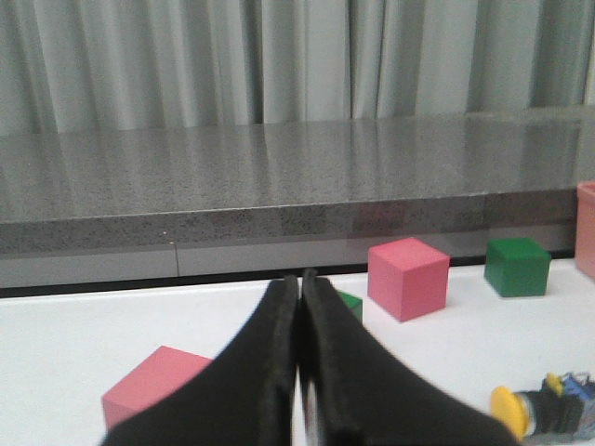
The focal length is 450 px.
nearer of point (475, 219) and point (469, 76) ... point (475, 219)
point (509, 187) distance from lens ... 55.6 centimeters
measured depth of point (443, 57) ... 112.9 centimeters
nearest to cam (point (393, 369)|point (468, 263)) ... point (393, 369)
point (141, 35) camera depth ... 107.5 centimeters
